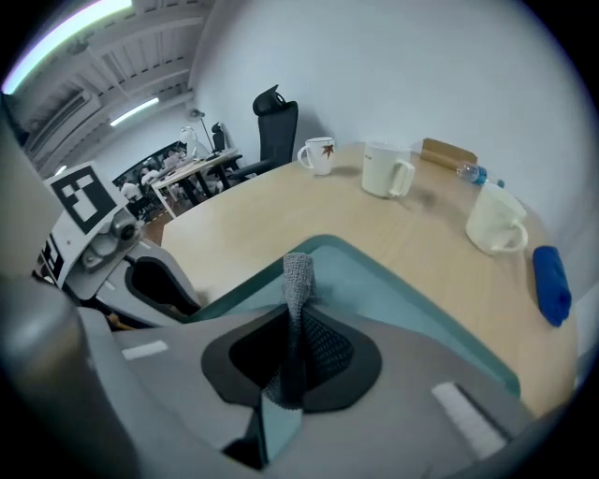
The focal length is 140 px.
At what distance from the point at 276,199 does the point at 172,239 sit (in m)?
0.26

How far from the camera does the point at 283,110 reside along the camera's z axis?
0.72 m

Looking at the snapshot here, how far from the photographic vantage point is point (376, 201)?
0.821 feet

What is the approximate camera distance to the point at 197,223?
29.0 cm

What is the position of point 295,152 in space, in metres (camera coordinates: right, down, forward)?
(-0.026, -0.733, 1.145)

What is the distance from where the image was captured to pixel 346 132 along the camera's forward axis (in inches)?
28.62

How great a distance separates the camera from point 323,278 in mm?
156

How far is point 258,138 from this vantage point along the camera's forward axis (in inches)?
57.18

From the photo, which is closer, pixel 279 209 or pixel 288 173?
pixel 279 209

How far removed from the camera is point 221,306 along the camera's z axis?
138 millimetres

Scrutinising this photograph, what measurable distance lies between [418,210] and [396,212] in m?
0.05

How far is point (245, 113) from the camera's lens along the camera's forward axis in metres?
1.34

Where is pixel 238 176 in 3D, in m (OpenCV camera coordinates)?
(-0.291, -0.286, 0.622)

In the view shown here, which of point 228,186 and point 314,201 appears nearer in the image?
point 314,201

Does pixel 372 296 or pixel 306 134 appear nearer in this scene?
pixel 372 296

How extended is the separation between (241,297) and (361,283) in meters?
0.14

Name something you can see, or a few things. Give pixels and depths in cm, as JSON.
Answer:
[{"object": "tray", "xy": [393, 290], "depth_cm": 13.0}, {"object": "cloth", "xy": [298, 277], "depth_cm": 11.0}]

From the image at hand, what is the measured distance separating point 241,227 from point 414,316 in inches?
11.14
